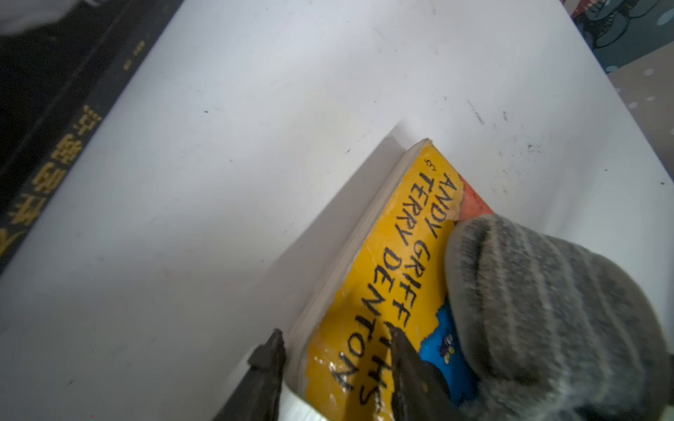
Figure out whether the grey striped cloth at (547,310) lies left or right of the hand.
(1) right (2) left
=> (1)
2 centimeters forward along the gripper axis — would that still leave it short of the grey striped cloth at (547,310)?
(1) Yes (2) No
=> (2)
